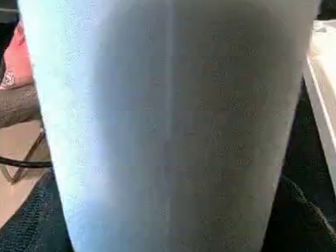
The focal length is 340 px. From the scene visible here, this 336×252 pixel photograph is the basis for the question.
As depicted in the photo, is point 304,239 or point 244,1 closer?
point 244,1

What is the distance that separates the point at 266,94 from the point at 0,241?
5.6cm

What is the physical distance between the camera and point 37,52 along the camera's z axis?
0.05m

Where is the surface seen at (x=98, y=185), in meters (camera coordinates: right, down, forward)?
(-0.012, 0.010, 0.055)

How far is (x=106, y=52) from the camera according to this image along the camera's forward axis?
4.6 centimetres

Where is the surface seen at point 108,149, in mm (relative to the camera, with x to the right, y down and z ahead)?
(-9, 4, 51)

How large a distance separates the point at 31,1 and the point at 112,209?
0.03 metres

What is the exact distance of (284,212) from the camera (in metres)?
0.08

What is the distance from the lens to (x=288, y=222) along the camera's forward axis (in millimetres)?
74

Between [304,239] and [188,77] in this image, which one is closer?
[188,77]

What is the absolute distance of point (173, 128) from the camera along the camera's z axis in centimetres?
4.8

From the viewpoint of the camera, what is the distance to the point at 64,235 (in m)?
0.07

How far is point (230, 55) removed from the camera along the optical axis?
0.149 feet

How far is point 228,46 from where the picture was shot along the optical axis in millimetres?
45

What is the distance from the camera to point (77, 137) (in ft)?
0.17

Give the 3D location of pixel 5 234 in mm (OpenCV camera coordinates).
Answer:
(-33, 22, 64)

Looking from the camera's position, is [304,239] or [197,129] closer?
[197,129]

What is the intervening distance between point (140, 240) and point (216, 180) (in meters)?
0.02

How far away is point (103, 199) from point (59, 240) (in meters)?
0.02
